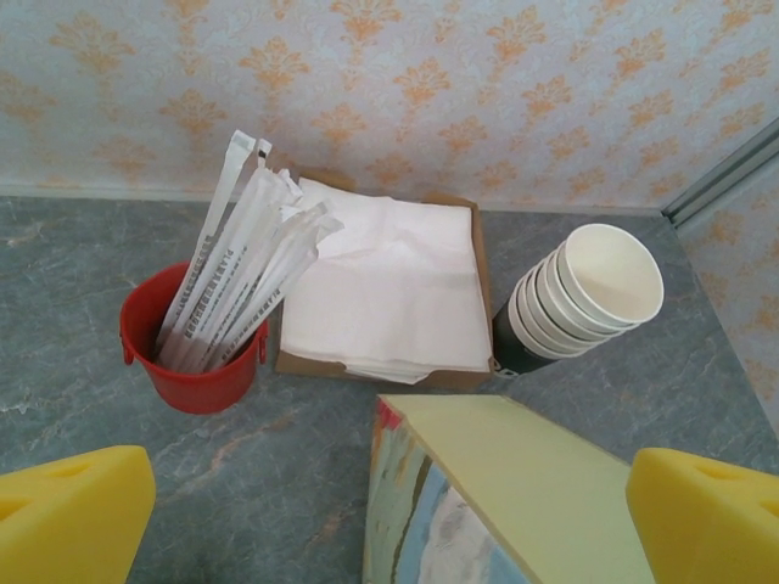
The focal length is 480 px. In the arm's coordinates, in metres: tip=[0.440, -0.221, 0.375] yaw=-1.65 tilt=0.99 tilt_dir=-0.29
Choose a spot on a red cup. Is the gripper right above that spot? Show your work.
Red cup: at (209, 392)
Going straight down, the gripper lands at: (260, 537)
Gap right in the picture ~ -0.055 m
Gap up in the picture ~ 0.099 m
Picture right, in the arm's axes = (cos(yaw), sin(yaw)) = (cos(-1.65), sin(-1.65)) = (-0.079, -0.997)
Picture up, in the arm's axes = (-sin(yaw), cos(yaw)) = (0.997, -0.079)
Move = gap right * picture right + gap up * picture up = -0.055 * (-0.079, -0.997) + 0.099 * (0.997, -0.079) = (0.103, 0.047) m
New position = tip + move = (0.440, -0.221) + (0.103, 0.047) = (0.543, -0.174) m
Length of the move = sqrt(0.103**2 + 0.047**2) = 0.113 m
Lined up (within 0.02 m)? 0.113 >= 0.02, so no
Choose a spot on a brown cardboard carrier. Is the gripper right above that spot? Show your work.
Brown cardboard carrier: at (287, 364)
Going straight down, the gripper lands at: (260, 537)
Gap right in the picture ~ 0.005 m
Gap up in the picture ~ 0.141 m
Picture right, in the arm's axes = (cos(yaw), sin(yaw)) = (cos(-1.65), sin(-1.65)) = (-0.079, -0.997)
Picture up, in the arm's axes = (-sin(yaw), cos(yaw)) = (0.997, -0.079)
Move = gap right * picture right + gap up * picture up = 0.005 * (-0.079, -0.997) + 0.141 * (0.997, -0.079) = (0.140, -0.016) m
New position = tip + move = (0.440, -0.221) + (0.140, -0.016) = (0.580, -0.237) m
Length of the move = sqrt(0.140**2 + (-0.016)**2) = 0.141 m
Lined up (within 0.02 m)? 0.141 >= 0.02, so no
